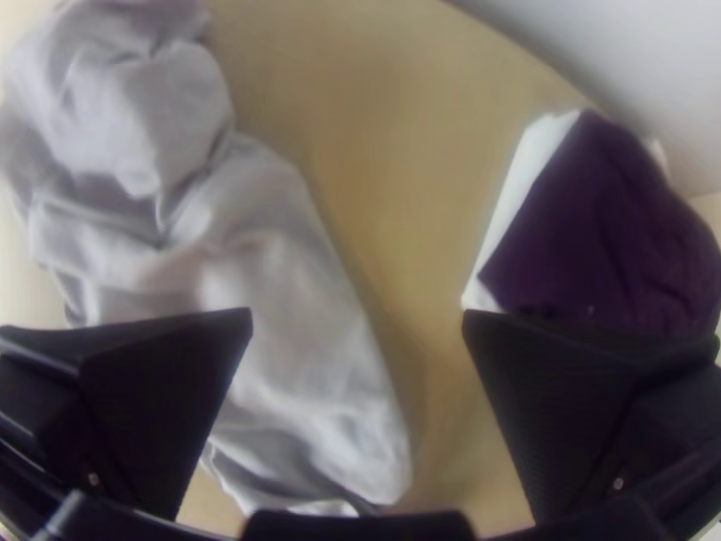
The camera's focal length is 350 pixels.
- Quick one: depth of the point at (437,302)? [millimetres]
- Around 261 mm.
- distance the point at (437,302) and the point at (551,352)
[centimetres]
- About 19.9 cm apart.
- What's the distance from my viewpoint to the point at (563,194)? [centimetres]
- Roughly 21.9 cm.
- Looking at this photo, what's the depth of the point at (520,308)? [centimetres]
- Roughly 22.9 cm from the viewpoint.
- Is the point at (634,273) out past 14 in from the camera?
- No.
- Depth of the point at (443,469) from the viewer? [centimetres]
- 26.8 cm from the camera.
